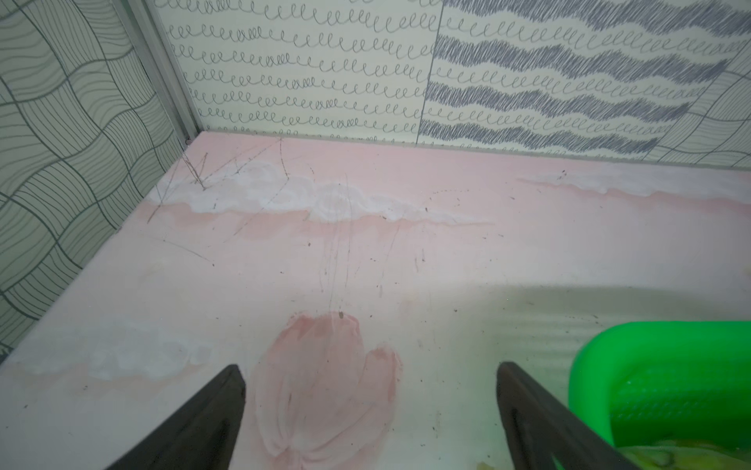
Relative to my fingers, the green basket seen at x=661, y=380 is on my right.
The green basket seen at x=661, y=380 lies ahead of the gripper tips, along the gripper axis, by 1.5 inches.
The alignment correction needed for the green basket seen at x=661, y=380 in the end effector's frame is 6.7 inches right and 2.2 inches down.
